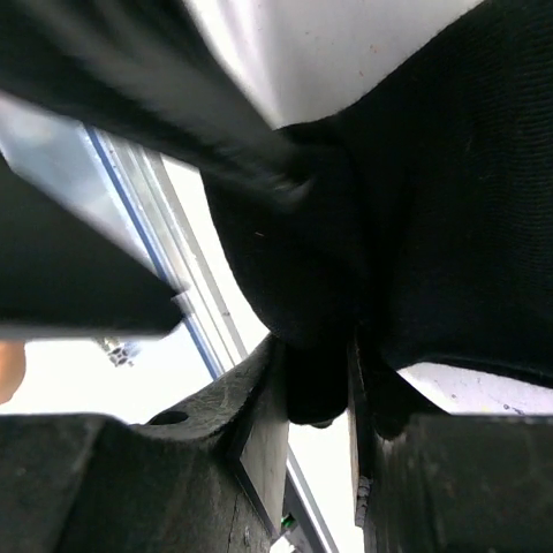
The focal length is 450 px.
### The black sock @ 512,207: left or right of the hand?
Going by the photo, right.

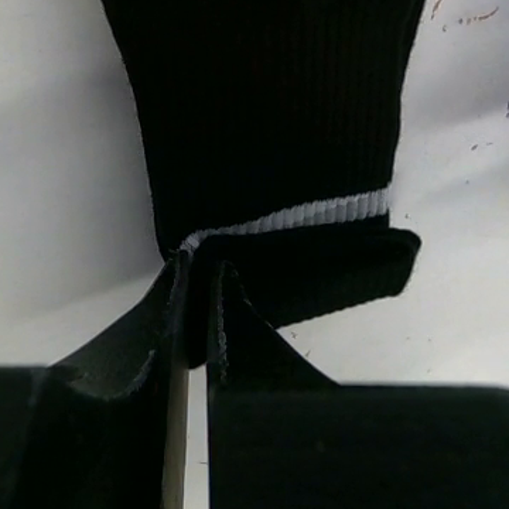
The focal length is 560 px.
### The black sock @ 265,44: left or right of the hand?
Going by the photo, right.

